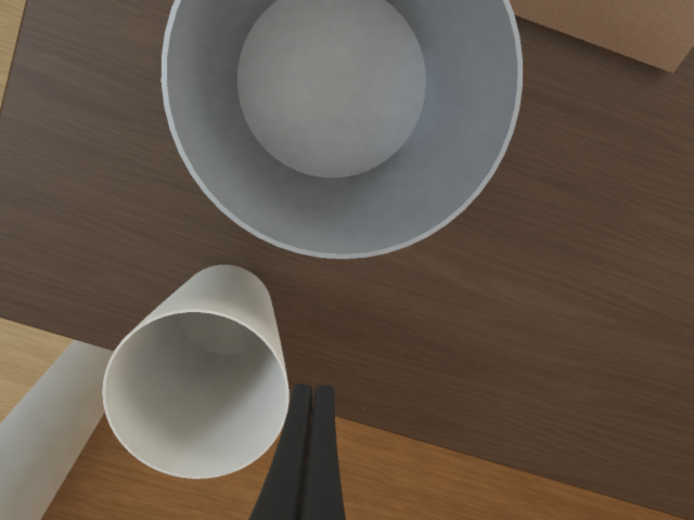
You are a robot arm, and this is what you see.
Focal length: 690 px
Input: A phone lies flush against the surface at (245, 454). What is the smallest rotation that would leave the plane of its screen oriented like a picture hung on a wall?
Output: 5 deg
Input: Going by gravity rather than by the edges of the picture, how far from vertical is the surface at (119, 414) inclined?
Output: 5 deg
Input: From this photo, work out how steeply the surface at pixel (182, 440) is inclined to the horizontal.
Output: 84 deg
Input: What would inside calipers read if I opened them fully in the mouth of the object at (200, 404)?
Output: 8.2 centimetres
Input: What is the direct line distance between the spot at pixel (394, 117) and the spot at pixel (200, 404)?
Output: 19.9 centimetres
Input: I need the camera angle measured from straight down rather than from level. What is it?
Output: 15 deg
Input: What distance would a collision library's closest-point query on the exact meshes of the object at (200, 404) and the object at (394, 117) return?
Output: 3.7 centimetres
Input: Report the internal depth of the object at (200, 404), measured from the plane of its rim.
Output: 12.1 centimetres
